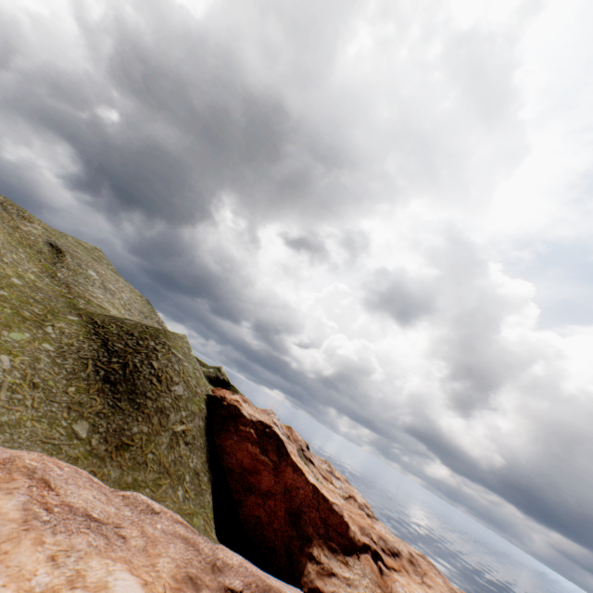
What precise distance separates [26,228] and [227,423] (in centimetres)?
5196

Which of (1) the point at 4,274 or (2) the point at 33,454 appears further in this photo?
(1) the point at 4,274

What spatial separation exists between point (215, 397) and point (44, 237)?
47.5 metres

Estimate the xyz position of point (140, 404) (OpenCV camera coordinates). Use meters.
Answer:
(-14.69, 10.15, 27.89)

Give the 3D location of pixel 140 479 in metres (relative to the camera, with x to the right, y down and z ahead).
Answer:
(-12.14, 14.22, 23.05)

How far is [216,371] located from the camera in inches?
2330

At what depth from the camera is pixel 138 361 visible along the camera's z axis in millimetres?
31484

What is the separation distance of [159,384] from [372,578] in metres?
31.1

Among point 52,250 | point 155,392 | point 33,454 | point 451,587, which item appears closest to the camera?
point 33,454

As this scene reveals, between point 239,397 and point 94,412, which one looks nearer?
point 94,412

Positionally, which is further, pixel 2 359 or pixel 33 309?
pixel 33 309

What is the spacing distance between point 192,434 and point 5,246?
115 ft

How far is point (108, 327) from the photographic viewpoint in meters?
34.6

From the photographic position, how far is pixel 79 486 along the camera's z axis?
17641 millimetres

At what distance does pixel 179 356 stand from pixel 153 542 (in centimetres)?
2189

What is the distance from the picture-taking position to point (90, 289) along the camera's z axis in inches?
1987

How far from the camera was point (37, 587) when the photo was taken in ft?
38.8

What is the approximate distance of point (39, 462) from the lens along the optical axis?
16.9 m

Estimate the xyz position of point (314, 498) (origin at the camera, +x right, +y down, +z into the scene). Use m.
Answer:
(2.03, 22.79, 33.38)

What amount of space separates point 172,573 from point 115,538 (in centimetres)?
376

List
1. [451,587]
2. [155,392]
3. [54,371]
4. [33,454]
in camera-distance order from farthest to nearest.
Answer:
[451,587], [155,392], [54,371], [33,454]

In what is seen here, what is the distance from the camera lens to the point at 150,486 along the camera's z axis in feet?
76.2

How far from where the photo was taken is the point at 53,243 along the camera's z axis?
5553 cm
